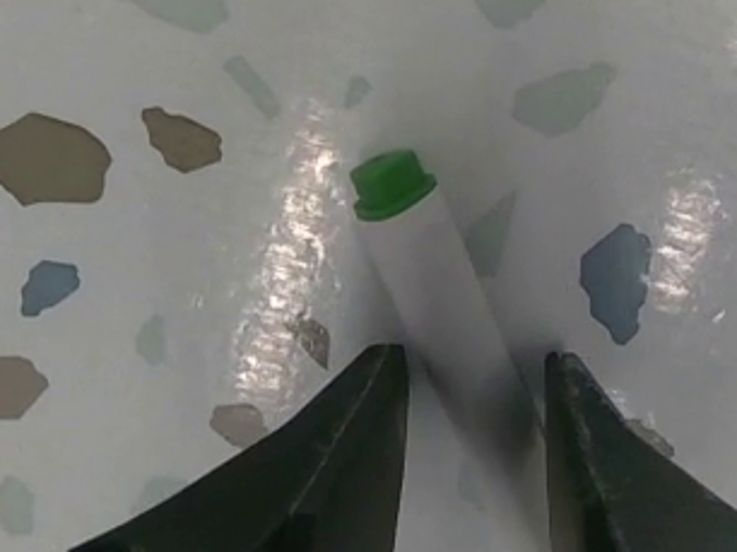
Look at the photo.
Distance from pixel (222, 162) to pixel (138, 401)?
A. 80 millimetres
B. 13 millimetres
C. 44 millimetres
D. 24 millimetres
C
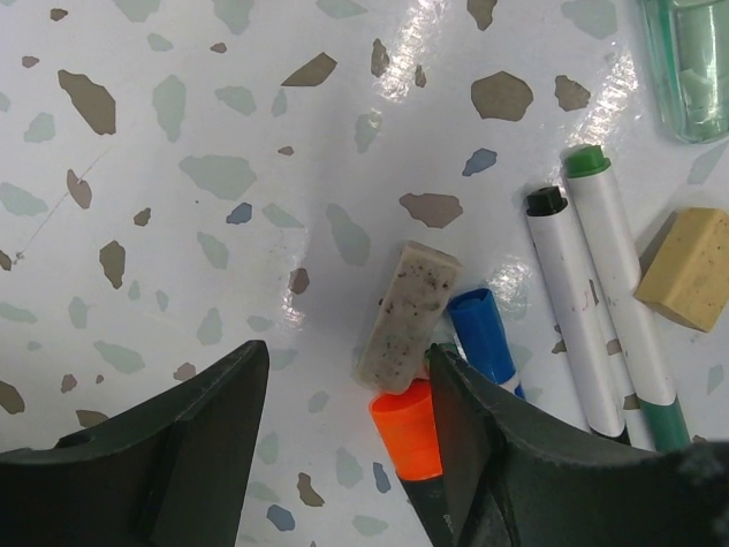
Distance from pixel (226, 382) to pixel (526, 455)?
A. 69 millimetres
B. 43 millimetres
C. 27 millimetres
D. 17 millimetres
A
